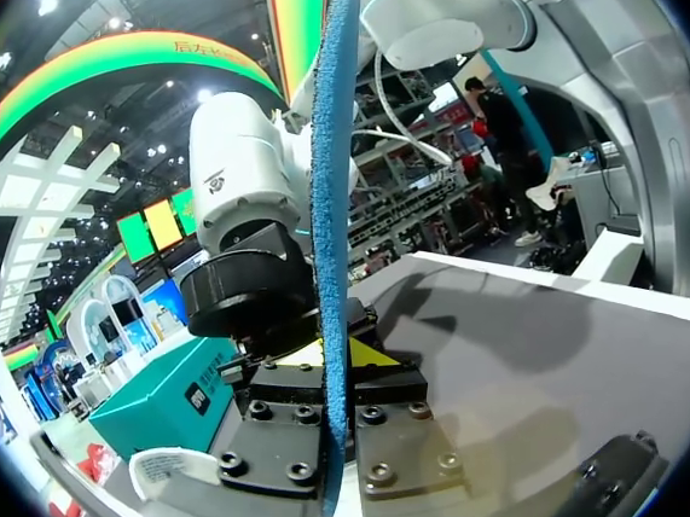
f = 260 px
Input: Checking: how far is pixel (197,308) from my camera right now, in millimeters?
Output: 111
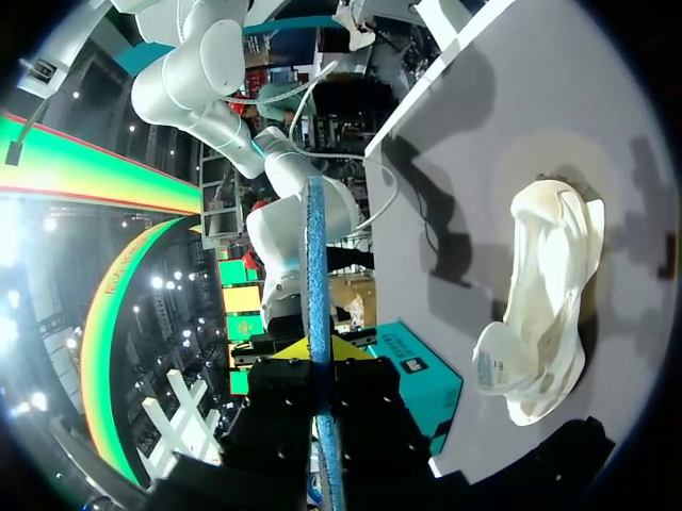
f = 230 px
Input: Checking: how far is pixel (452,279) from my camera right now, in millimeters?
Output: 409
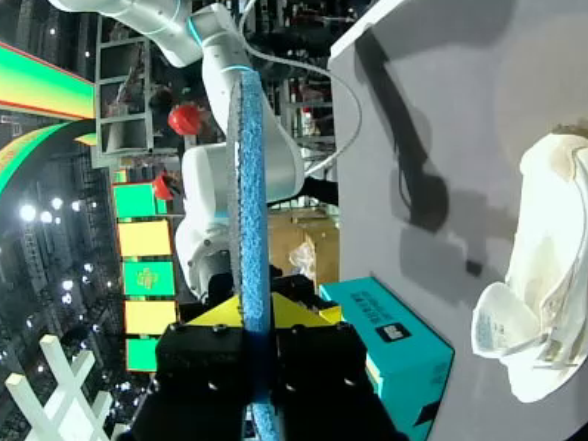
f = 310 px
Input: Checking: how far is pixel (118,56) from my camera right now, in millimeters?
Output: 1892
